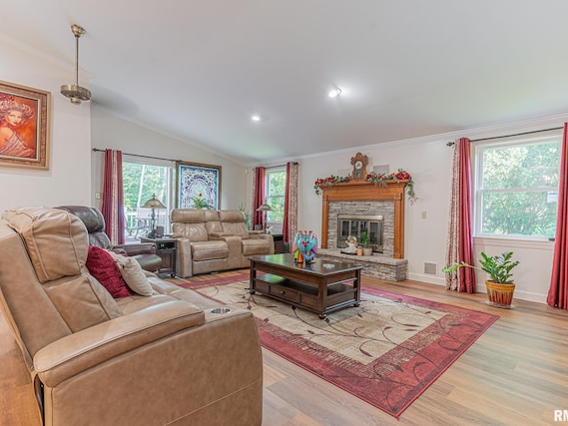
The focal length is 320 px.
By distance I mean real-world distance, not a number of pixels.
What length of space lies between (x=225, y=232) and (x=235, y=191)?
2.23 metres

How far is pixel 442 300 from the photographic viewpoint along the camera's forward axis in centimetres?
393

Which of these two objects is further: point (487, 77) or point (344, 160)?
point (344, 160)

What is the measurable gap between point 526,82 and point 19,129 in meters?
6.17

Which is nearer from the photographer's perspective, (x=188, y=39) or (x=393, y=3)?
(x=393, y=3)

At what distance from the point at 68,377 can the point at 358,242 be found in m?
5.12

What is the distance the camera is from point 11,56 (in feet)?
13.7

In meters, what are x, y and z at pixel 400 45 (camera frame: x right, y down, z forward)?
(1.13, -1.62, 3.06)

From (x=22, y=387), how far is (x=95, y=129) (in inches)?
197

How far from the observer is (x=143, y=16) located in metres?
3.24

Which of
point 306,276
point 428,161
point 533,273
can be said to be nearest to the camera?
point 306,276

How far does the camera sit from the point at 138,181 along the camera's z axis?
642 cm

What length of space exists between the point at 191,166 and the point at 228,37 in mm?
4136

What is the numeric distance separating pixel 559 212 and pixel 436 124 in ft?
5.99

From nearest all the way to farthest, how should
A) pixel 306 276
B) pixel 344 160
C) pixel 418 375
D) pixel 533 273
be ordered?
pixel 418 375, pixel 306 276, pixel 533 273, pixel 344 160

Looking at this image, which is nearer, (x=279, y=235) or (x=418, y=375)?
(x=418, y=375)

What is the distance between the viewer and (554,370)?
224cm

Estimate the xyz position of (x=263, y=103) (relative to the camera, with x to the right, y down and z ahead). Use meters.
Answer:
(-0.31, -1.64, 4.72)

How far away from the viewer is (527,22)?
260 centimetres

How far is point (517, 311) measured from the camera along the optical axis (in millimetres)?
3578

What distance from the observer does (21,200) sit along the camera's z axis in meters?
4.30

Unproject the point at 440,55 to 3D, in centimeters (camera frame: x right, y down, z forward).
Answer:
(154, -155, 312)

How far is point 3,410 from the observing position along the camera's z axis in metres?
1.69
